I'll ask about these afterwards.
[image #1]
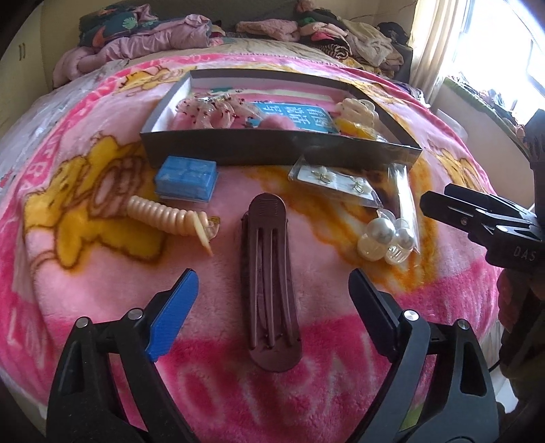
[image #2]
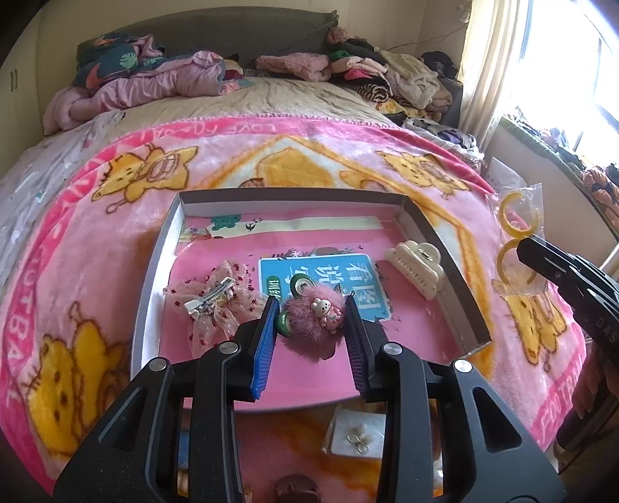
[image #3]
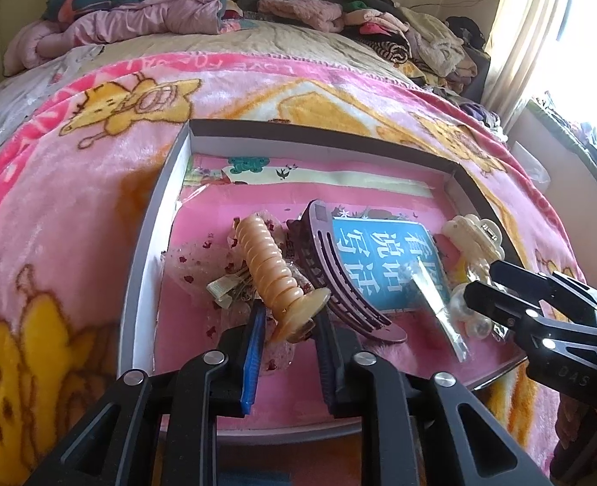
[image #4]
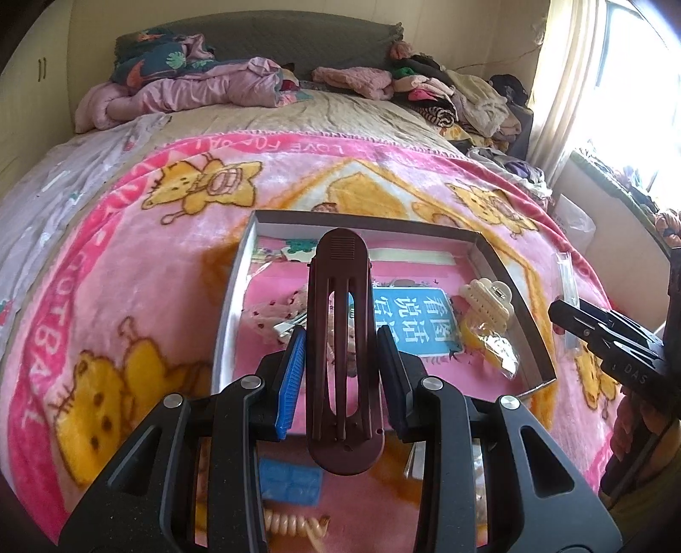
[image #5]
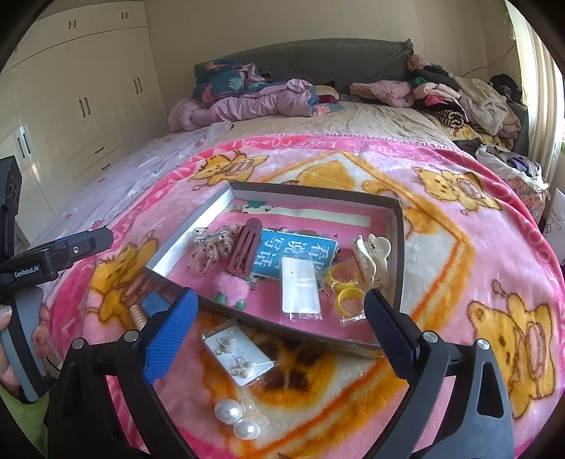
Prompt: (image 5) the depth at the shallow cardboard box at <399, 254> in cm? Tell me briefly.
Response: Close to 21.8 cm.

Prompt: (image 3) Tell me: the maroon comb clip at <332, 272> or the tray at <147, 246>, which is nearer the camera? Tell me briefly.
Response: That would be the tray.

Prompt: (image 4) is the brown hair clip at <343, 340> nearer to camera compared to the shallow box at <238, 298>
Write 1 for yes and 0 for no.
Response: 1

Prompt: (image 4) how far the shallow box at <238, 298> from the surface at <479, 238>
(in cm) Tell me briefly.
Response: My estimate is 31.4 cm.

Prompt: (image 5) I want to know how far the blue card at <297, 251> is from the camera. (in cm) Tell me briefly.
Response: 28.5 cm or so.

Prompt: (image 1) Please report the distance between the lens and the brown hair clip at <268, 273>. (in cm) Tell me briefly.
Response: About 12.0 cm from the camera.

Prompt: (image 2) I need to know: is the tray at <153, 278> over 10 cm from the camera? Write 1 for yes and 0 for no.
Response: 1

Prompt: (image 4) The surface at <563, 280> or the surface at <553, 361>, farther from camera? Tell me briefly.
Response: The surface at <553, 361> is deeper.

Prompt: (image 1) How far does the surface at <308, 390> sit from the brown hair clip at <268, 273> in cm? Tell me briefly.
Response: It's about 8.0 cm.

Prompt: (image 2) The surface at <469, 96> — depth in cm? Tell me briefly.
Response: It's 117.7 cm away.

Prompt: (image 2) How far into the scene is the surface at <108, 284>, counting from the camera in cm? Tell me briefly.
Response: Its depth is about 18.7 cm.

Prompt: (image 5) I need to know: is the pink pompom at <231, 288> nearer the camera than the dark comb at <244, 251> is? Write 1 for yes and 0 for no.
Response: 1

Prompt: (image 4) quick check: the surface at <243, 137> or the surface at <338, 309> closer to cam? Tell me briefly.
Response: The surface at <338, 309>, it seems.

